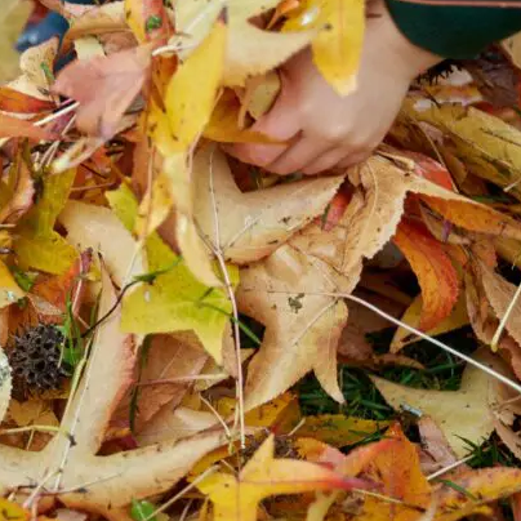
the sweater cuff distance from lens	46.3 cm
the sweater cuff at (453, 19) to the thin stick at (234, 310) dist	14.7 cm
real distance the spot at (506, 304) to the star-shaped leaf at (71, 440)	21.8 cm
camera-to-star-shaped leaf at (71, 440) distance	48.8 cm
